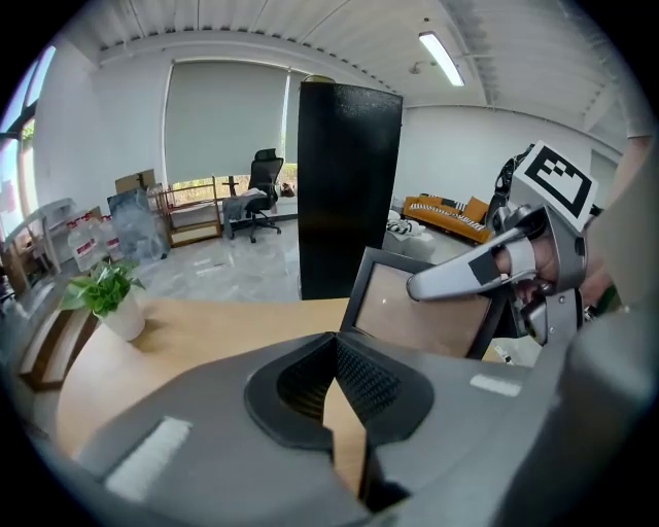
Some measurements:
Operator: From this vantage point, how far off is the surface at (263, 233) in centimeters? Roughly is fine. Digits only.
Robot: 189
Operator: Compare the depth of the surface at (213, 243) and the surface at (366, 221). Which is farther?
Robot: surface at (213, 243)
Operator: Between the surface at (263, 233) and the surface at (337, 221), what's the distance in centimeters? Roughly is fine. Digits only.
Robot: 162
Operator: camera to the surface at (273, 284) distance pls
Measure in centimeters. Roughly is fine. Digits only.
Robot: 110
Operator: Quick sanity check: the surface at (460, 244) more than 500 centimeters out from the camera? Reply YES or NO.
Robot: NO
Operator: Is the surface at (337, 221) less than 40 centimeters from the camera? Reply YES or NO.
Robot: NO
Operator: In three-dimensional space, how far apart are the surface at (273, 284) and the surface at (460, 244) in centimeters? Roughly is fine. Digits only.
Robot: 295
Operator: depth from camera for the surface at (318, 250)
Measure in centimeters. Roughly is fine. Digits only.
Robot: 62
